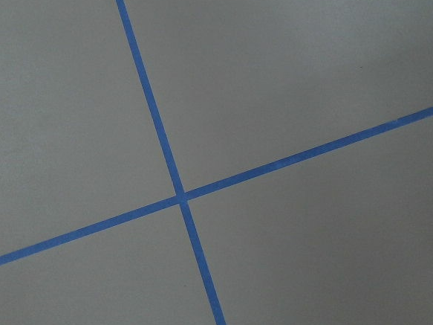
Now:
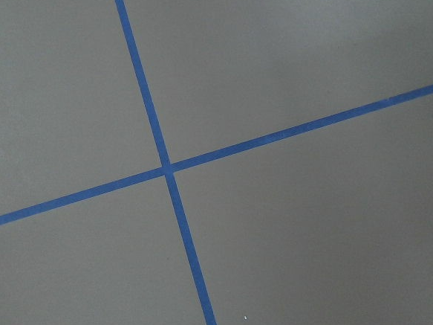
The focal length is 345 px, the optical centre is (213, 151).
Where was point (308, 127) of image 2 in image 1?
[318, 151]
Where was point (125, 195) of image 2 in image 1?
[142, 224]
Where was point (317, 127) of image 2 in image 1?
[327, 151]
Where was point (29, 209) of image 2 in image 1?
[52, 240]
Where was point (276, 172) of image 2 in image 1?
[288, 197]
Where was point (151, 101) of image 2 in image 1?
[164, 132]
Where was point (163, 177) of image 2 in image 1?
[178, 205]
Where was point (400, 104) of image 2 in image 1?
[409, 125]
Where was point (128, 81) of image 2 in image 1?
[141, 113]
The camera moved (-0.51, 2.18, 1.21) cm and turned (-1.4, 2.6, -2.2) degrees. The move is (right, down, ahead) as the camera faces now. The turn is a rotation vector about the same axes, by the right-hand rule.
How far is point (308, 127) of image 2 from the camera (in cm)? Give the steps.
Same point in image 1: (318, 151)
Lens distortion: small
With the camera's turn undone = (318, 151) rotated by (1.4, -2.6, 2.2) degrees = (301, 146)
Shift in y = 146 − 127 = 19 px
Pixels from centre = 146 − 151 = -5 px
Depth = (focal length × move down − pixels from centre × move ahead) / shift = (345 × 2.18 − (-5) × 1.21) / 19 = (752.1 − (-6.05)) / 19 = 758.15 / 19 = 39.9 cm
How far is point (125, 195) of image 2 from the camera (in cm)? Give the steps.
Same point in image 1: (142, 224)
Lens distortion: small
With the camera's turn undone = (142, 224) rotated by (1.4, -2.6, 2.2) degrees = (123, 213)
Shift in y = 213 − 195 = 18 px
Pixels from centre = 213 − 151 = 62 px
Depth = (focal length × move down − pixels from centre × move ahead) / shift = (345 × 2.18 − 62 × 1.21) / 18 = (752.1 − 75.02) / 18 = 677.08 / 18 = 37.6 cm
